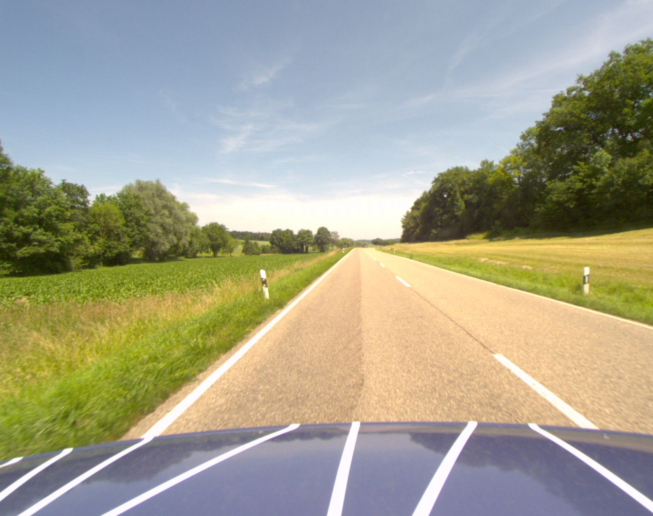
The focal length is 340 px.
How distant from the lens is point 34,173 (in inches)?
2047

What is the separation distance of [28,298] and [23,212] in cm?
3625

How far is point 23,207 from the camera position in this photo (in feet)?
166

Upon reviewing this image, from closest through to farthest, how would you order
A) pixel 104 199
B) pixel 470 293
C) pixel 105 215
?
pixel 470 293, pixel 105 215, pixel 104 199

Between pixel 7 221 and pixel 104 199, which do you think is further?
pixel 104 199

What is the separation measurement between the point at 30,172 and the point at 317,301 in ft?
217

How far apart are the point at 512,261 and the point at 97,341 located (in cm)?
1992

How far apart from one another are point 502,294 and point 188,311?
1024cm

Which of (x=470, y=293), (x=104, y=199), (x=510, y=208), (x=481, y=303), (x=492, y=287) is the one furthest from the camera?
(x=104, y=199)

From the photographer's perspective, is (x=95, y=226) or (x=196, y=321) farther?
(x=95, y=226)

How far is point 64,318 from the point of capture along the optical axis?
442 inches

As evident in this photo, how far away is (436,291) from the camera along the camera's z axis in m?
11.7

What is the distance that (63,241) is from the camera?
6022cm

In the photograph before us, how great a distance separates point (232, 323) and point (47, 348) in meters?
3.29

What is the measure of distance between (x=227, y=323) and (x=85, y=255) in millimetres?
73047

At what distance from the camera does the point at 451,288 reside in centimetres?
1254

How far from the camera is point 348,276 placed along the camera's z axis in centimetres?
1795

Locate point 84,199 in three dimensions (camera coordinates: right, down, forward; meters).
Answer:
(-43.28, -10.75, 67.62)

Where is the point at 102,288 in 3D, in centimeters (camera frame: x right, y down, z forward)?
(-1526, 211, 2581)

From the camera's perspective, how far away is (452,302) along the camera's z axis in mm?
9419

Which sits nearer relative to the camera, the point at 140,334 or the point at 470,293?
the point at 140,334

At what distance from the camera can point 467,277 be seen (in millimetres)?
16534

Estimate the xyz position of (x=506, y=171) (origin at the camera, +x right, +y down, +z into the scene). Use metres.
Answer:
(39.39, -18.52, 69.81)
